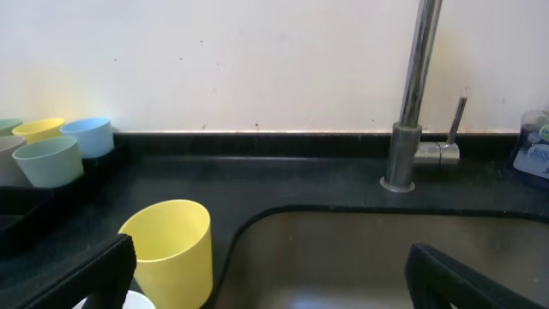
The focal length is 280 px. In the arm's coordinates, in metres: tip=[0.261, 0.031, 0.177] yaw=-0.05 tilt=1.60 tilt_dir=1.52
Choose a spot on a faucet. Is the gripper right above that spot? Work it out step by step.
Faucet: at (410, 102)
Going straight down, the gripper lands: below the image
Error right in the image ≈ 0.165 m
Error up in the image ≈ 0.278 m
Image right, in the arm's axes = (cos(yaw), sin(yaw)) = (cos(-0.05), sin(-0.05)) = (0.999, -0.050)
Image up, in the arm's axes = (-sin(yaw), cos(yaw)) = (0.050, 0.999)
Move = error right × image right + error up × image up = 0.165 × (0.999, -0.050) + 0.278 × (0.050, 0.999) = (0.179, 0.269) m
Goal = tip + move = (0.261, 0.031) + (0.179, 0.269) = (0.440, 0.300) m
Length of the move = √(0.179² + 0.269²) = 0.323 m
Lined up (within 0.02 m)? 0.323 ≥ 0.02, so no
